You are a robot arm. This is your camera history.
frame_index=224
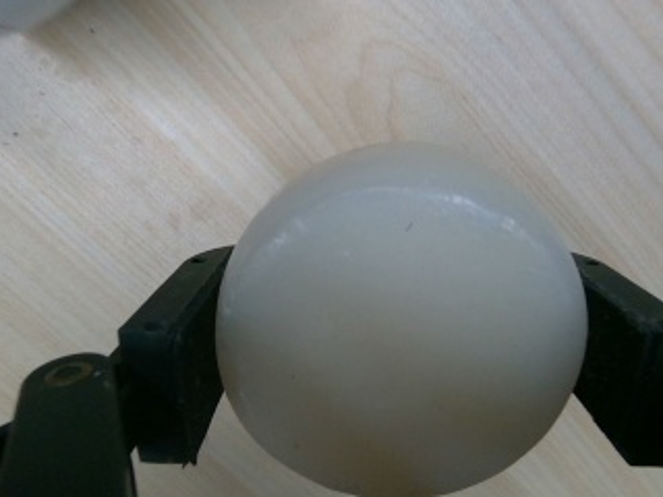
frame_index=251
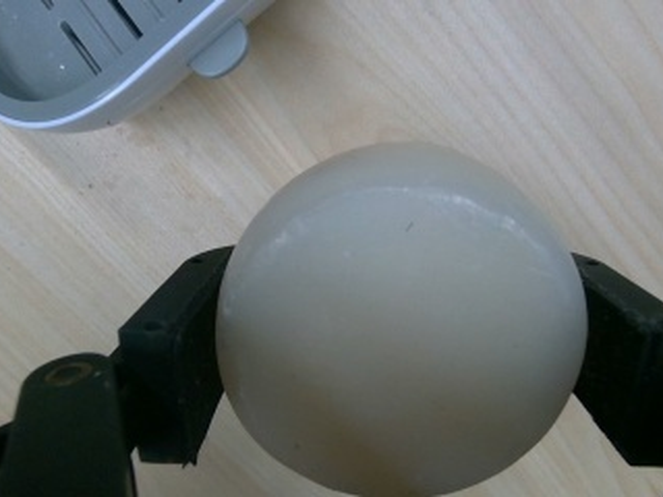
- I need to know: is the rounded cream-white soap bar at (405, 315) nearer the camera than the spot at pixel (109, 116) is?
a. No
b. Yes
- b
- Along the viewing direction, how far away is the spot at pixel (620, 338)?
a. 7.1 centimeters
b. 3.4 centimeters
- a
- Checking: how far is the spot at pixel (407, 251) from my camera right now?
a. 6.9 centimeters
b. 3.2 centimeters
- a
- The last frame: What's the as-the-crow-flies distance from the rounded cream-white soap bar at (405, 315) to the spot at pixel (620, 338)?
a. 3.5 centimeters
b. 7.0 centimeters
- a
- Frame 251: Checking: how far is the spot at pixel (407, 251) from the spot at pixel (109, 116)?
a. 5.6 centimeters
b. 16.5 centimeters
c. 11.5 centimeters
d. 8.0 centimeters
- c
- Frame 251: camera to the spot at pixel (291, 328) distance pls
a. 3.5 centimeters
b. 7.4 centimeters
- b
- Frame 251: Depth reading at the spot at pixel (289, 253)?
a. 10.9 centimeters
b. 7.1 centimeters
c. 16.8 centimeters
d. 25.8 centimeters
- b
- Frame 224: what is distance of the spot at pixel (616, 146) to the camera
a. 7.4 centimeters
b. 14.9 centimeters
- b
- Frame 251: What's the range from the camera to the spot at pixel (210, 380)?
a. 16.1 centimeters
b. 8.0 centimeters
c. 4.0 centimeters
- b
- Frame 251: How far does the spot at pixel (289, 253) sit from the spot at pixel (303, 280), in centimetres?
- 0.5 centimeters.
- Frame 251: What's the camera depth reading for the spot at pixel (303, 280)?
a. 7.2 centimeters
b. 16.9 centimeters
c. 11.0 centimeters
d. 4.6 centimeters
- a
